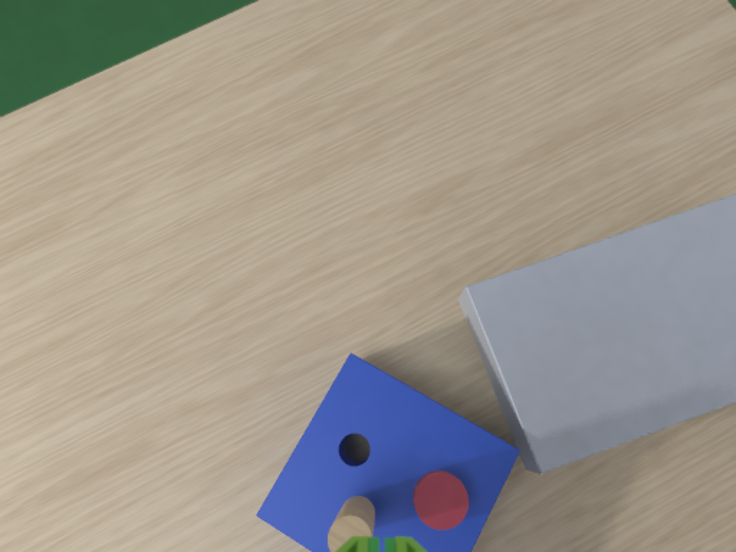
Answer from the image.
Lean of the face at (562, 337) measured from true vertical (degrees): 90 deg
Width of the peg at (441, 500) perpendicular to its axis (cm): 2.4 centimetres
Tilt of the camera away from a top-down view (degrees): 15 deg
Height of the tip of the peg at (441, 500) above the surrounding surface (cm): 1.1 centimetres
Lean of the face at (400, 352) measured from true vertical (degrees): 90 deg
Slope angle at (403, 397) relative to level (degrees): 0 deg
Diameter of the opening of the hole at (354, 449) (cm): 1.5 centimetres
